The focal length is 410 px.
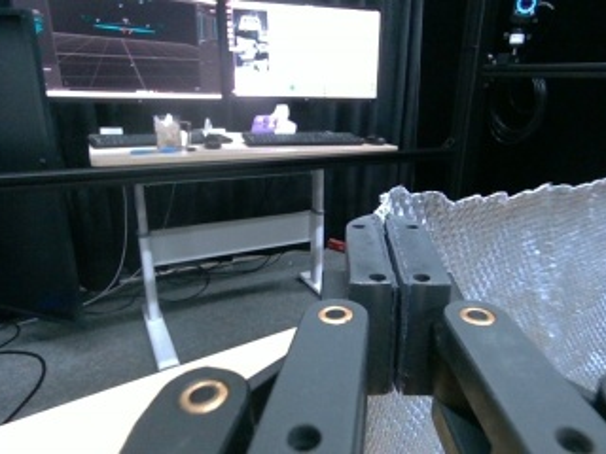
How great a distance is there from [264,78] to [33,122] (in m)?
0.765

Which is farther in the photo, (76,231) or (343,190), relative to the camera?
(343,190)

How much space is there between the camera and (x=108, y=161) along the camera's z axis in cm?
113.7

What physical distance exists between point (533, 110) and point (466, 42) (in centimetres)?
31.5

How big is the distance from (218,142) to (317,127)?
37.22 inches

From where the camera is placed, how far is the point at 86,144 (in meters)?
1.774

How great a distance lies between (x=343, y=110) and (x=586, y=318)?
216.0cm

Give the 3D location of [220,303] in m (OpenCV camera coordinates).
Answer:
(-0.362, 0.343, 1.877)

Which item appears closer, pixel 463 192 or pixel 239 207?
pixel 463 192

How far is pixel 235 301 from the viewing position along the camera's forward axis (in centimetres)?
188.8

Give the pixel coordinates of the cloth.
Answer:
(565, 275)

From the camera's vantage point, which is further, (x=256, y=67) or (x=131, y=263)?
(x=131, y=263)

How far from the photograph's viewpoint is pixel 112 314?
1.784m

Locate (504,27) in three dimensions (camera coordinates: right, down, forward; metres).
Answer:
(0.660, -0.655, 1.283)

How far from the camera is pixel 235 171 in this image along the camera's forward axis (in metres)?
1.133

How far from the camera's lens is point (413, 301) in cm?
7.9

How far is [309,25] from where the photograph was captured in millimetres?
1575

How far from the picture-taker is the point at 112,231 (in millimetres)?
1893
